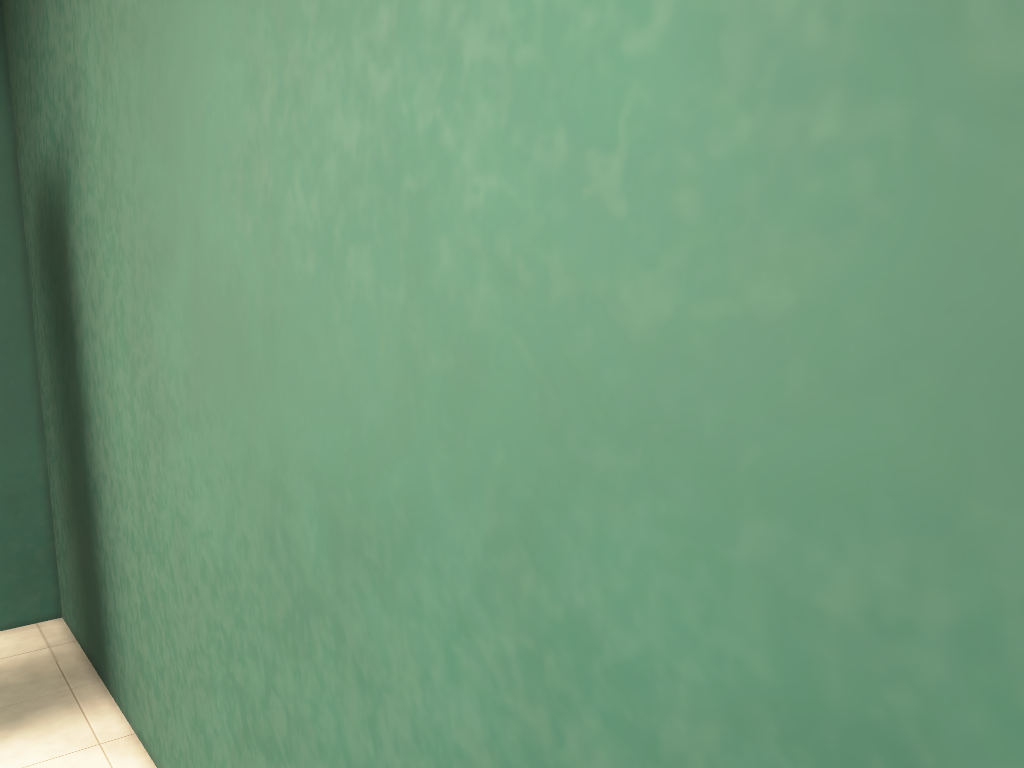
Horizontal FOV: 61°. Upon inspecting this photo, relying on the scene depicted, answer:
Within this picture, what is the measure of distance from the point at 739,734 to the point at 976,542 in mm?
263

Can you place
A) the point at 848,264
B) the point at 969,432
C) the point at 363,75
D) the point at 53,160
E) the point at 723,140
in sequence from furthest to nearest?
the point at 53,160 → the point at 363,75 → the point at 723,140 → the point at 848,264 → the point at 969,432

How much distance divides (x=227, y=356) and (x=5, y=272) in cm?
254.4

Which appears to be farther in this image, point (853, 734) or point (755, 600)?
point (755, 600)

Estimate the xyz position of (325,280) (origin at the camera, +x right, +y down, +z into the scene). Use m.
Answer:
(-0.265, -0.147, 1.233)

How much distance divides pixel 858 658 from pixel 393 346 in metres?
0.670

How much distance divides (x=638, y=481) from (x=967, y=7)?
420 mm

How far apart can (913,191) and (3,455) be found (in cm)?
390.4

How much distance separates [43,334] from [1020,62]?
3.676m

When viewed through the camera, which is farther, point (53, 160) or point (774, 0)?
point (53, 160)

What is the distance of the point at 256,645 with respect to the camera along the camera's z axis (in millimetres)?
1636

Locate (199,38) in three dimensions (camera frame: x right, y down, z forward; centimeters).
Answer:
(-56.9, -62.9, 158.2)

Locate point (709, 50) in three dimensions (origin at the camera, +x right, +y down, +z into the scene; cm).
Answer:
(14.6, -24.7, 64.4)

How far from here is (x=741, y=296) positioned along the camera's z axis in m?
0.641

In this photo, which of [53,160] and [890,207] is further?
[53,160]

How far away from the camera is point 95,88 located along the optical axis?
2307 millimetres

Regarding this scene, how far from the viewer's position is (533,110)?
818 millimetres

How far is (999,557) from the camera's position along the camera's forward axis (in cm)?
50.6

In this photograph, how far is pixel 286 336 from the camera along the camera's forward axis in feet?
4.501

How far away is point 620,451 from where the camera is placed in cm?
76.3

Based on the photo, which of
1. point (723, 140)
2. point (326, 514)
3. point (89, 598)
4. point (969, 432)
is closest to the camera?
point (969, 432)

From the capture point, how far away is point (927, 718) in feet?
1.811

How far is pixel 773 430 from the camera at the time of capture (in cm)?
62.8
